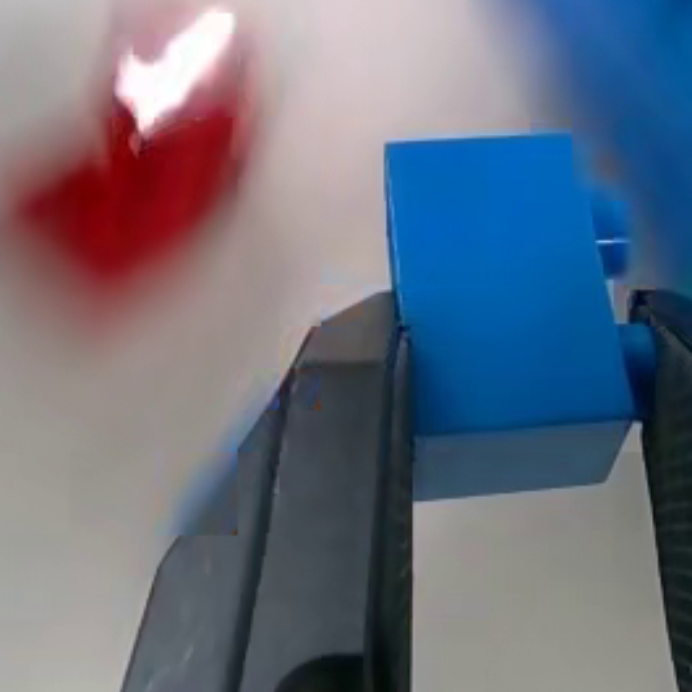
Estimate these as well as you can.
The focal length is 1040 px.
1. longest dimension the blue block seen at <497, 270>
3.5 centimeters.
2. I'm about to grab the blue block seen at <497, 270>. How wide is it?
1.9 centimeters.
